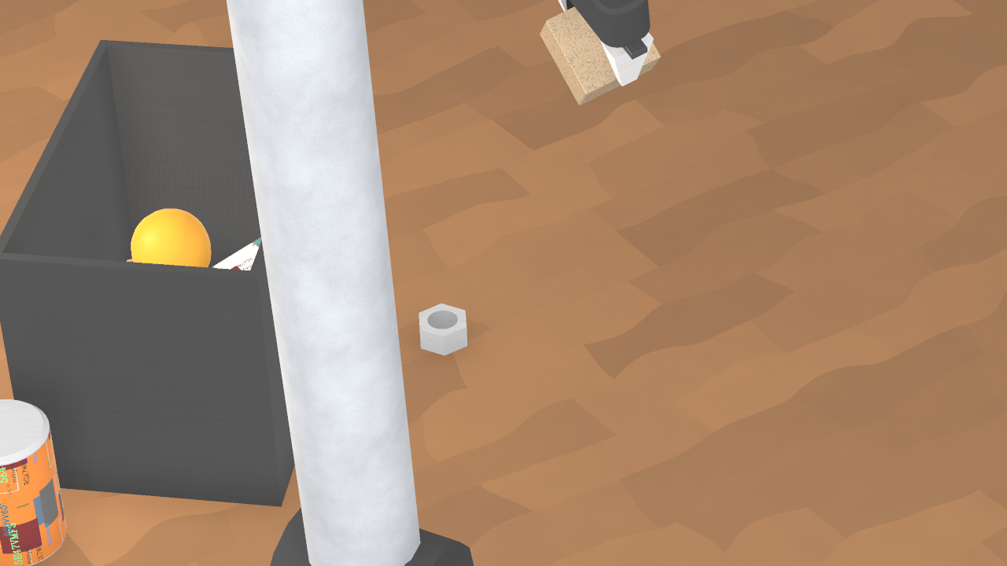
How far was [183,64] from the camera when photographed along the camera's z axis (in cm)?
212.2

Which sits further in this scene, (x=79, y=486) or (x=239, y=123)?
(x=239, y=123)

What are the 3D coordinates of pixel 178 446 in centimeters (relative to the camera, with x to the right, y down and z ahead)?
(-24.6, 12.4, 197.9)

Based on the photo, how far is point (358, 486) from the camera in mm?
1627

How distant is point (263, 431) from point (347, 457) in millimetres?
355

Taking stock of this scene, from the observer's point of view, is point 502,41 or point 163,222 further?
point 502,41

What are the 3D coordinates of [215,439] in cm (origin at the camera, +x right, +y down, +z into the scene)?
(-21.6, 11.8, 196.8)

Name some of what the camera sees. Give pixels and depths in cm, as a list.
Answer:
- nut (443, 329): 213.7 cm

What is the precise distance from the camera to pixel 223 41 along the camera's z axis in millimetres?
2539

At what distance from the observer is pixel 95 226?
2.13m

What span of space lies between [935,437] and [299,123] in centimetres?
78.3

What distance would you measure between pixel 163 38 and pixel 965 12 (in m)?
0.78

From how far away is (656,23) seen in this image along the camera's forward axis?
8.358ft

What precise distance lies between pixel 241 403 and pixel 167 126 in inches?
12.66

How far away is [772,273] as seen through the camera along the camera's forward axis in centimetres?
222.2

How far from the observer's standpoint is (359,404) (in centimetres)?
158.5

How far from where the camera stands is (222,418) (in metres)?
1.96

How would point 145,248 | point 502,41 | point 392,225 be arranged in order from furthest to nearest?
point 502,41
point 392,225
point 145,248
